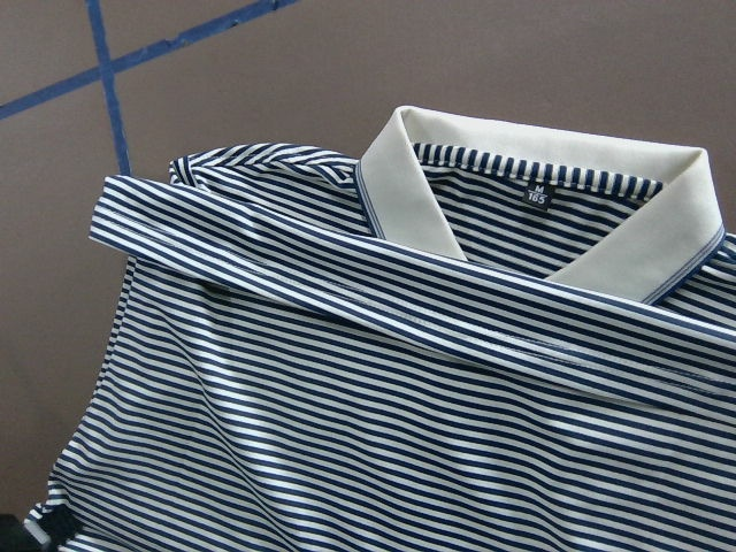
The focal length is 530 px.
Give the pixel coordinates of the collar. (644,231)
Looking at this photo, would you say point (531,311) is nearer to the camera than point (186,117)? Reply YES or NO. YES
